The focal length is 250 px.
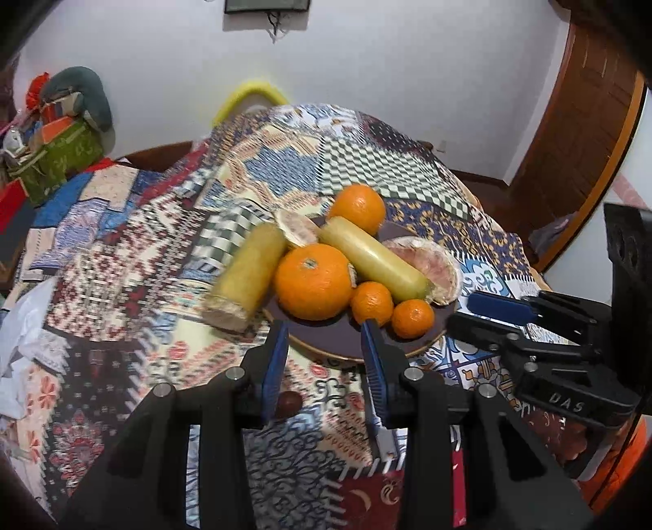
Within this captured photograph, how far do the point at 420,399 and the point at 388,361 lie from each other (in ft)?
0.08

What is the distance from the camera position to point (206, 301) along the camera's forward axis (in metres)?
0.14

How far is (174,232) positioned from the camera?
234 millimetres

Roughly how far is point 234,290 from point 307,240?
3.98 inches

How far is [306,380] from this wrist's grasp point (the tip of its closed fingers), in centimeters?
6.9

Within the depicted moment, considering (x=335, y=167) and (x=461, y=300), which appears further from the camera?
(x=335, y=167)

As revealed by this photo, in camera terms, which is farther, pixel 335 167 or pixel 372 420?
pixel 335 167

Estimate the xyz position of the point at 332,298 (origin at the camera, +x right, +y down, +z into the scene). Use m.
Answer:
(0.004, 0.026, 0.181)

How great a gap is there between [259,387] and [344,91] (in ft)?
4.74

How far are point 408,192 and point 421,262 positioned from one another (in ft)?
0.56

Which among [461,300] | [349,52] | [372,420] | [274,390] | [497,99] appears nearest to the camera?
[274,390]

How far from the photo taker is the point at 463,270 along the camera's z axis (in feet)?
0.86

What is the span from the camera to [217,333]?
0.18m

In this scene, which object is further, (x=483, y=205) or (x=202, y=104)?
(x=483, y=205)

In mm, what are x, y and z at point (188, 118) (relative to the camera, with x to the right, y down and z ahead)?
(-749, -786, 1042)

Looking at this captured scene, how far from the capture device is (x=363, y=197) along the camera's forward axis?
0.809ft

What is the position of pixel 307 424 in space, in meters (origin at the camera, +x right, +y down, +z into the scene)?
(-0.014, 0.113, 0.150)

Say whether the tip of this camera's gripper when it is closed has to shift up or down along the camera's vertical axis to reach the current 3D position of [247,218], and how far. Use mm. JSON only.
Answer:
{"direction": "up", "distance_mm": 86}

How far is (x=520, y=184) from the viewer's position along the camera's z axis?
5.080 ft

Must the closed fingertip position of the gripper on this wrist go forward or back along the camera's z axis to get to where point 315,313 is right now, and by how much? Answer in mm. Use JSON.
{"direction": "forward", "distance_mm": 53}

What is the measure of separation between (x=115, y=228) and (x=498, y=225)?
625mm

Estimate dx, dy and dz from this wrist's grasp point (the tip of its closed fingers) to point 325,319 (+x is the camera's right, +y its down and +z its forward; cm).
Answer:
(-0.1, 0.9, 6.2)

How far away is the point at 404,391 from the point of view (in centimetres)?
7.1

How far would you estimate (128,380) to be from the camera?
122 mm

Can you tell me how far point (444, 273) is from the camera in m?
0.22

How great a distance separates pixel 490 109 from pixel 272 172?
1816mm

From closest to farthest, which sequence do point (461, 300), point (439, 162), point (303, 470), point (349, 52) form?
point (303, 470) → point (461, 300) → point (439, 162) → point (349, 52)
